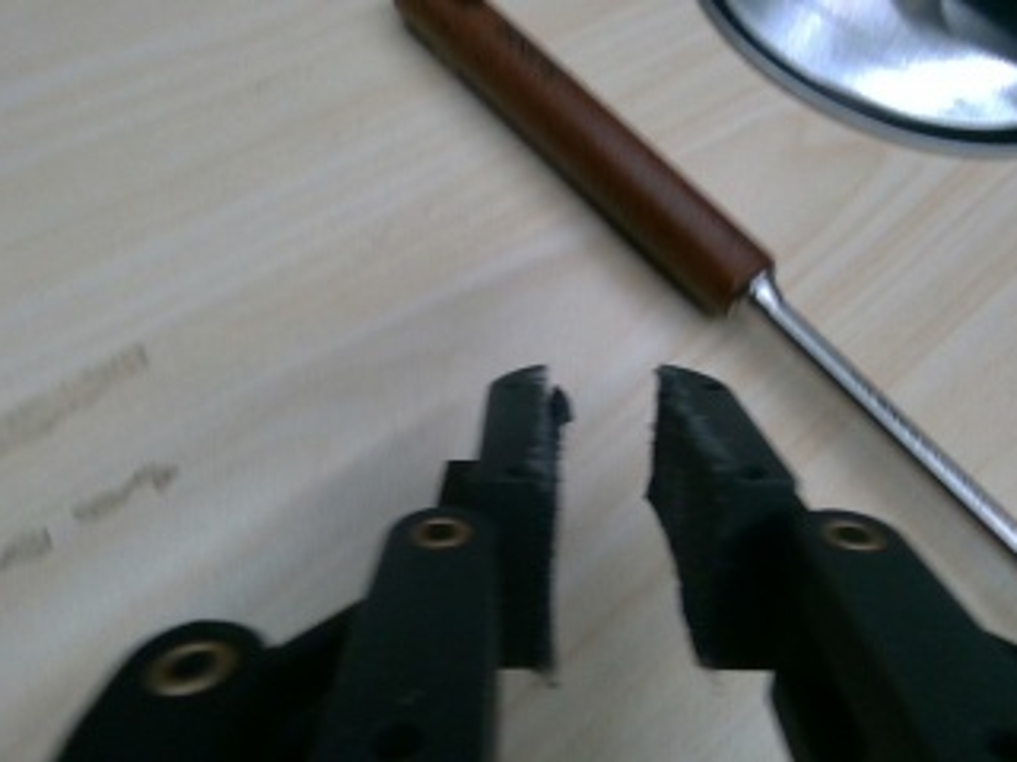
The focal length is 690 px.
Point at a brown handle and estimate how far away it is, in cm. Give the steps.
Position in the image: (681, 230)
Endpoints: (553, 165), (605, 109)
Span in pixels = √((605 − 553)² + (165 − 109)²) = 76 px
Physical span ≈ 1.8 cm
Distance = focal length × physical span ÷ span in pixels = 690 × 1.8 ÷ 76 = 16.3 cm
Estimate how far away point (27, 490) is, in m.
0.132
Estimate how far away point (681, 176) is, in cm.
16.3
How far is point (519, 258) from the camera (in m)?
0.164
